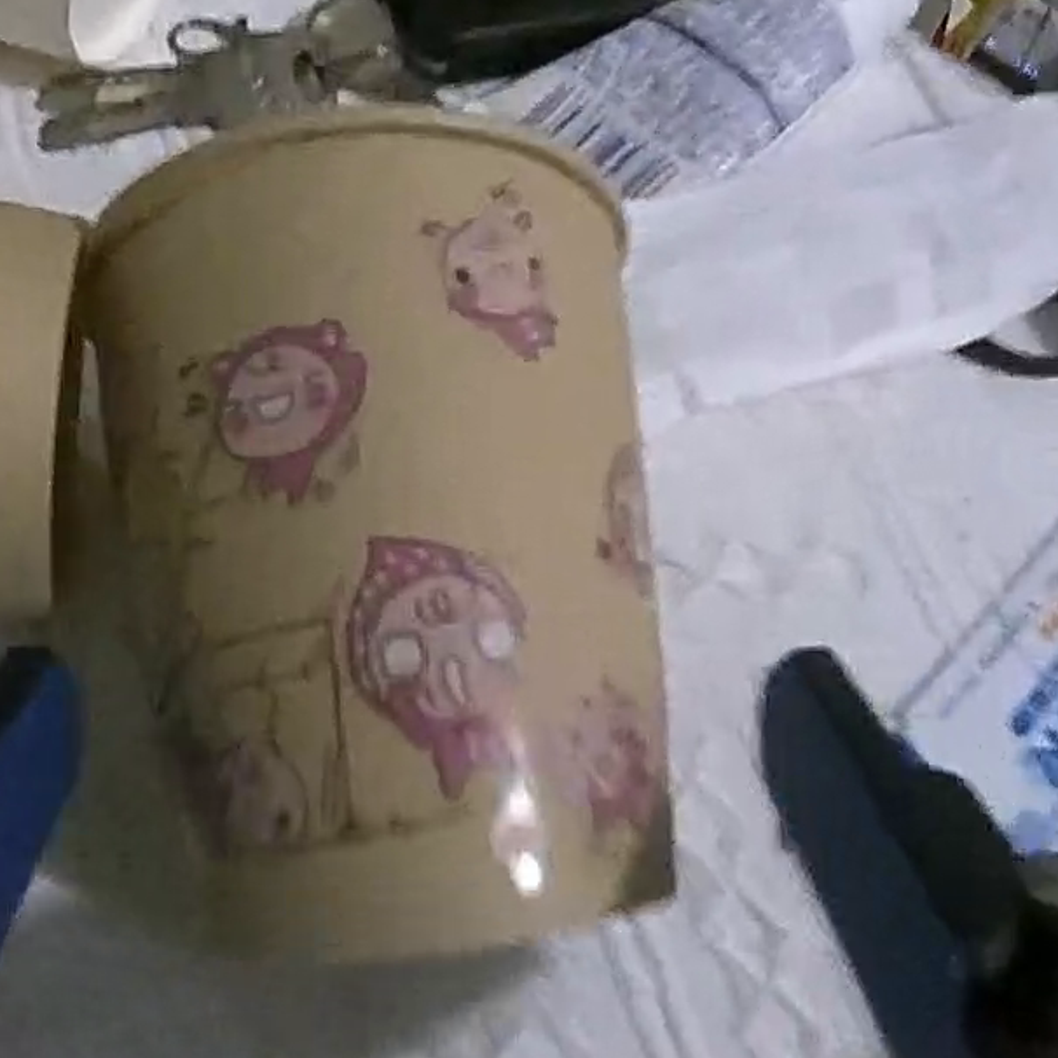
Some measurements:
How wide is the brown paper cup at column 362, row 341 where the fingers would close on it? Answer in a sentence.
I'd put it at 0.055 metres.
